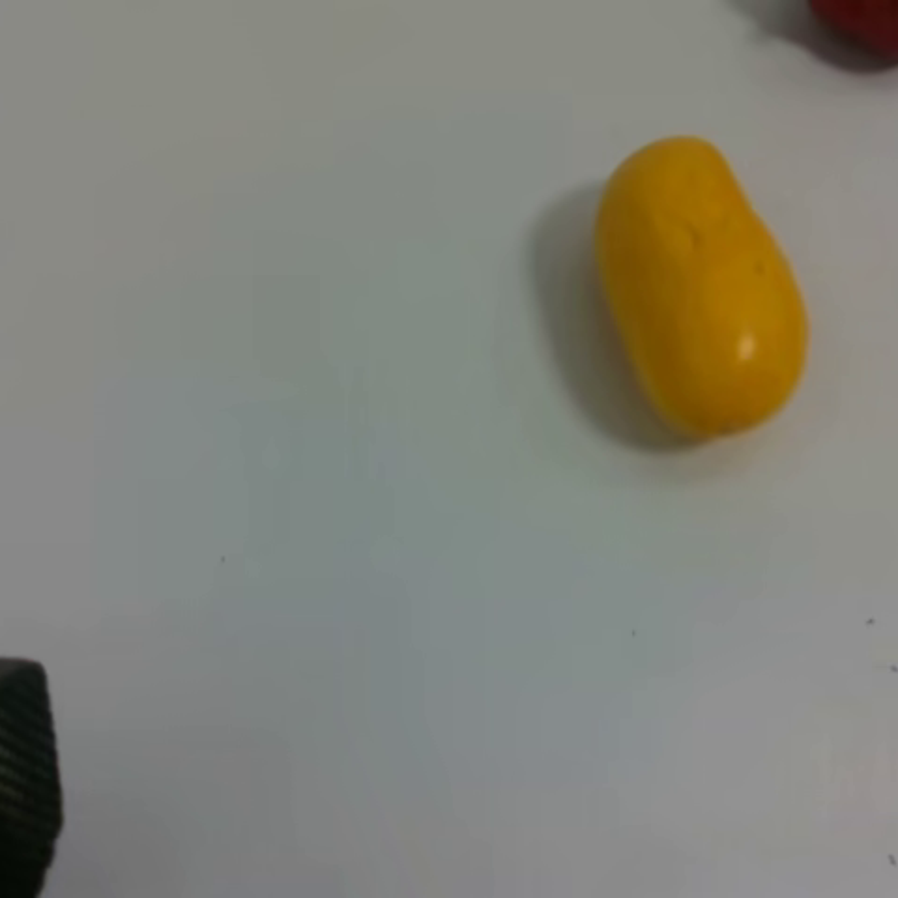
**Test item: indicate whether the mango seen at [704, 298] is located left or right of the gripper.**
From what I can see, right.

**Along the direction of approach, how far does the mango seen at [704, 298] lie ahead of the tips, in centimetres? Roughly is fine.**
25 centimetres ahead.

